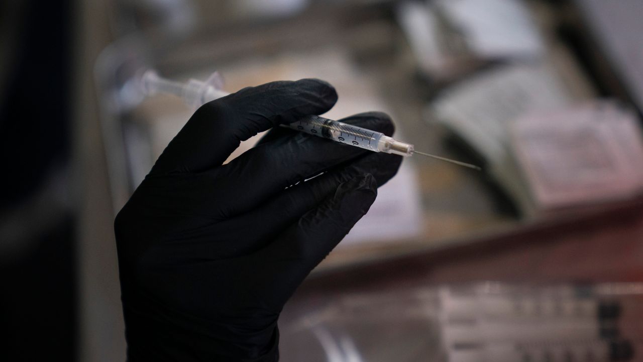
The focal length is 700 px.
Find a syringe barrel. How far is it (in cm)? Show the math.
Pixel: (351, 134)
Opposite edges: (285, 124), (411, 150)
Span in pixels = √((411 − 285)² + (150 − 124)²) = 129 px
Actual span ≈ 5.2 cm
Depth = focal length × actual span / span in pixels = 700 × 5.2 / 129 = 28.2 cm
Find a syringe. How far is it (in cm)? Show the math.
Pixel: (305, 124)
Opposite edges: (142, 78), (479, 168)
Span in pixels = √((479 − 142)² + (168 − 78)²) = 349 px
Actual span ≈ 14.5 cm
Depth = focal length × actual span / span in pixels = 700 × 14.5 / 349 = 29.1 cm
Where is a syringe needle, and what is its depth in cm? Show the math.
Pixel: (449, 160)
Opposite edges: (413, 151), (481, 169)
Span in pixels = √((481 − 413)² + (169 − 151)²) = 70 px
Actual span ≈ 2.7 cm
Depth = focal length × actual span / span in pixels = 700 × 2.7 / 70 = 27.0 cm
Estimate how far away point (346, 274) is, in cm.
38.8
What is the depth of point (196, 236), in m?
0.28
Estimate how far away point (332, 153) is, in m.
0.29
